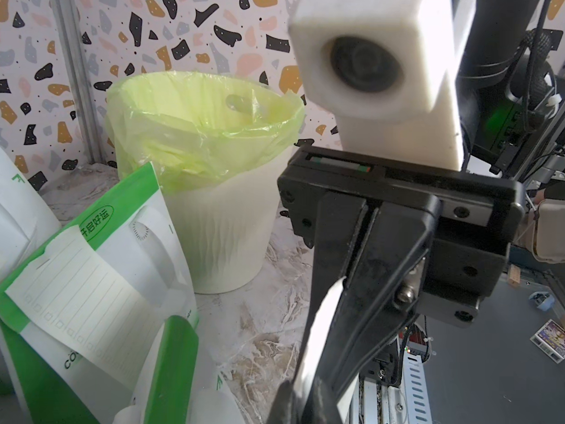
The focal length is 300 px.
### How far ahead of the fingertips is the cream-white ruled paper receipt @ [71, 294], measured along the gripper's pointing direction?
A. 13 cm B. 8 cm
A

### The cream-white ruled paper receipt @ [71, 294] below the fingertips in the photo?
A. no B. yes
A

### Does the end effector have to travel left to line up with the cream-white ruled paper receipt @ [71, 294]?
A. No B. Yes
B

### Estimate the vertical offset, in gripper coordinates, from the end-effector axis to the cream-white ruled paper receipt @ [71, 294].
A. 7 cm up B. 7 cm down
B

